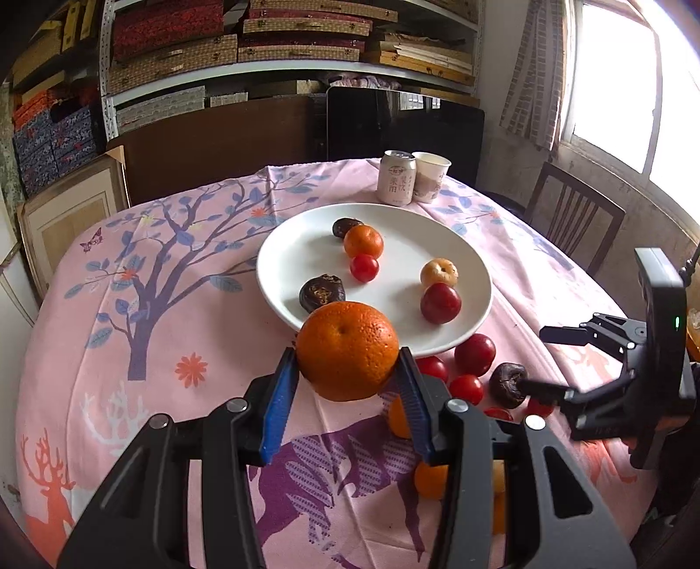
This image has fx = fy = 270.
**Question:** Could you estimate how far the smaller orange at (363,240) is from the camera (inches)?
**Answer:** 11.5 in

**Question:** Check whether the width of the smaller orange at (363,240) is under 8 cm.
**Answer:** yes

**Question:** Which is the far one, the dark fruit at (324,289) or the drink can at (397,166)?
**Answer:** the drink can

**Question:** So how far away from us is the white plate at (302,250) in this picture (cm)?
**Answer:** 31.8 cm

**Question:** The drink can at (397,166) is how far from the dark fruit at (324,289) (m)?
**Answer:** 0.275 m

